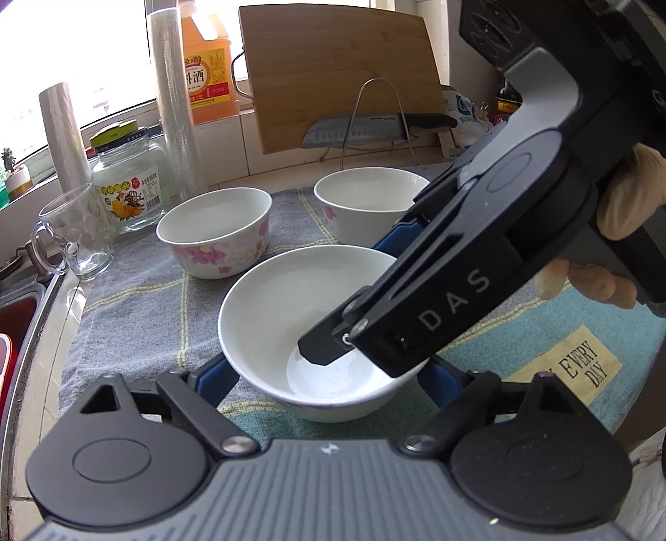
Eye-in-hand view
Measure how far pixel column 467, row 237 and pixel column 511, row 335 are from each other. [cm] Answer in JSON. -> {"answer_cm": 16.9}
Distance from camera: which is greater, pixel column 259, row 306 or pixel column 494, row 217? Answer in JSON. -> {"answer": "pixel column 259, row 306"}
Measure pixel column 197, row 354 to pixel column 87, row 247, straight line. [cm] Answer in JSON. -> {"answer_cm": 21.5}
How far does pixel column 467, row 237 lie from the point of view of this shot, in cm? Answer in JSON. -> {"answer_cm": 6.8}
